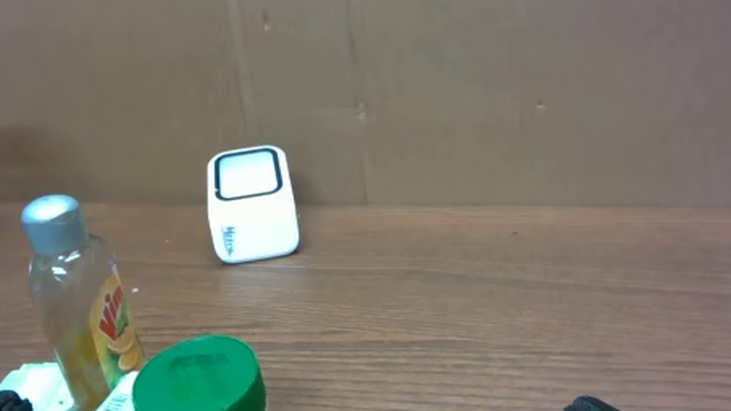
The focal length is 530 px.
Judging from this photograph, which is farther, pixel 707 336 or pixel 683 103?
pixel 683 103

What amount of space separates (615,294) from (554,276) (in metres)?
0.050

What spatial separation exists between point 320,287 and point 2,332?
30.2cm

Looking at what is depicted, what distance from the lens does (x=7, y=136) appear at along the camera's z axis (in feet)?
2.469

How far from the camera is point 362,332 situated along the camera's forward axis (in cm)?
41.9

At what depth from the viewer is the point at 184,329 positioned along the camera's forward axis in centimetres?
43.8

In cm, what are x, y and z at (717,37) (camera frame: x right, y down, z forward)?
(32.0, -15.3, 51.8)

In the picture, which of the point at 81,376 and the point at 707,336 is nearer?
the point at 81,376

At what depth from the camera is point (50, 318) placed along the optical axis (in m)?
0.287

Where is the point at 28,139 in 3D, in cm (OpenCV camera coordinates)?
(-51.2, -10.2, 74.7)

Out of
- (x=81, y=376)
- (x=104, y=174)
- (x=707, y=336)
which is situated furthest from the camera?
(x=104, y=174)

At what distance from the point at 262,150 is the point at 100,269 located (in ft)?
1.044

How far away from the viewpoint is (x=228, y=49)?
622 millimetres

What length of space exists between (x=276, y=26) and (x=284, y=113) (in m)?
0.100

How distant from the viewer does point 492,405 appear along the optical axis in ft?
1.118

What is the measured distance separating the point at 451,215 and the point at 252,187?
228 mm

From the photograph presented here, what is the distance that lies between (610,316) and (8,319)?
1.767ft

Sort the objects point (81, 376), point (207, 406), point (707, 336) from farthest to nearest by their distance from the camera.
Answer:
point (707, 336), point (81, 376), point (207, 406)

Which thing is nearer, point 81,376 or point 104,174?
point 81,376

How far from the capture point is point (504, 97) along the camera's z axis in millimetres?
577

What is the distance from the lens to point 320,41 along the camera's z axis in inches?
23.41

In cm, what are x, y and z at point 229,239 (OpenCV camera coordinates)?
(-14.1, 3.5, 53.0)

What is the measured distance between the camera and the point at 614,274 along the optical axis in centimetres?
47.4
